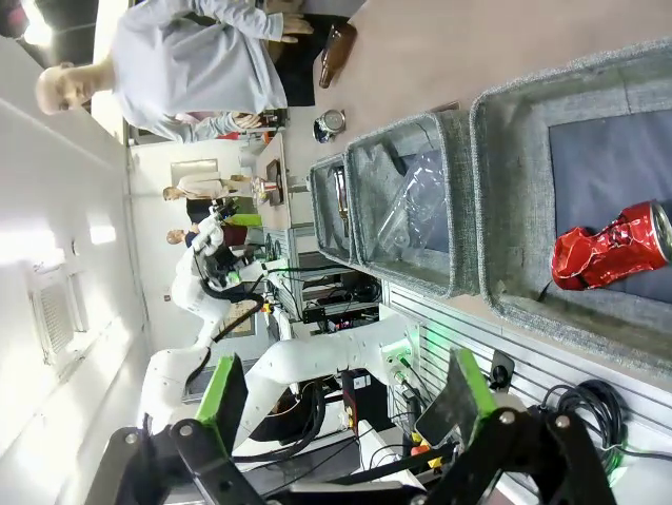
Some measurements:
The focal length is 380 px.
In the comparison between point (x=554, y=259) and point (x=383, y=328), the closer to the camera is point (x=554, y=259).
Point (x=551, y=178) sits 34.3 cm from the camera.
Between point (x=556, y=436) and point (x=394, y=166), the nearer to the camera turns out to be point (x=556, y=436).
In camera coordinates, point (x=168, y=160) has a depth of 509.5 cm.
The camera depth at point (x=301, y=55) is 103.4 cm.
